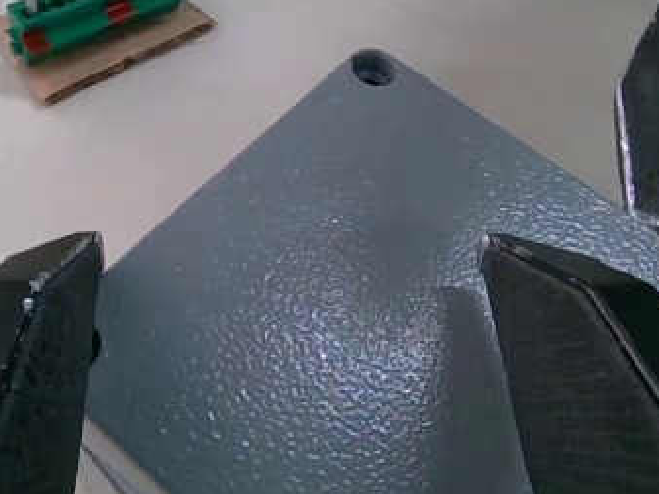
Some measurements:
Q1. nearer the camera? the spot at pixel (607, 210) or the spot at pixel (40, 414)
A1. The spot at pixel (40, 414).

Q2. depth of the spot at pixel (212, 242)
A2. 10.4 cm.

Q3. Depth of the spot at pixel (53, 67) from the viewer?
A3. 18.3 cm.

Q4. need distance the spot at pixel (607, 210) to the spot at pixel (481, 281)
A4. 2.3 cm.

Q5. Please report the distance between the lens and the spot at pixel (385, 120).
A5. 11.9 cm.

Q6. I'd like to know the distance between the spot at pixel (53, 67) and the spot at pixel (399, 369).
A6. 12.7 cm.

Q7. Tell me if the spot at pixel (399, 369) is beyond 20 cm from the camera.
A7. No.

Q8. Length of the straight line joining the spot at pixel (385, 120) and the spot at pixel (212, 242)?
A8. 3.4 cm.

